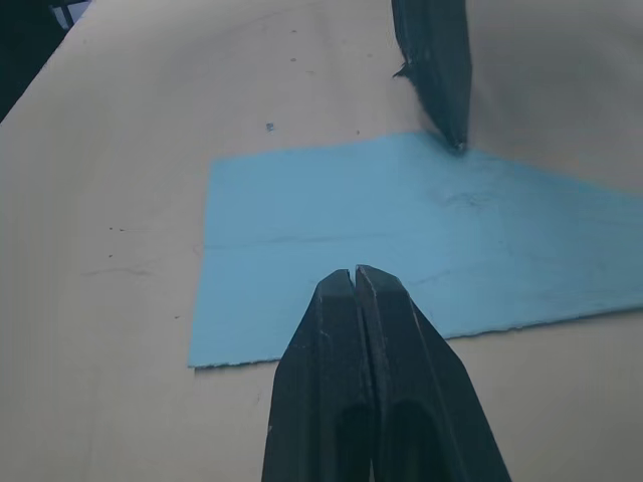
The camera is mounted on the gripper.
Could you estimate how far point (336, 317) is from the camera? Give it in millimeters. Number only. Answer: 71
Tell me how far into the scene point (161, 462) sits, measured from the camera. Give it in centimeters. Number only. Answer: 9.0
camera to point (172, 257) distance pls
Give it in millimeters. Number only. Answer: 123
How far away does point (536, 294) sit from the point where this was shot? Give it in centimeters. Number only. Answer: 10.1
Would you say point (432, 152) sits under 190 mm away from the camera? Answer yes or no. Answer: Yes.
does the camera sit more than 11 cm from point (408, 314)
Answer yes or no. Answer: No.
